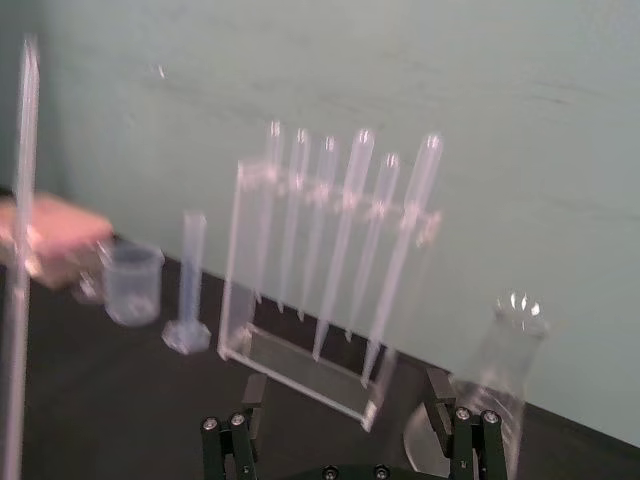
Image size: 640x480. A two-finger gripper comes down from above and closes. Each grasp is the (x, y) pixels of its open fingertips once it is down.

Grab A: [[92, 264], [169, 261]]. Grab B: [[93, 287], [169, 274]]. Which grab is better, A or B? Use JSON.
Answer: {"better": "B", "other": "slips"}

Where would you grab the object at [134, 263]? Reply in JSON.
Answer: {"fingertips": [[90, 284], [173, 278]]}

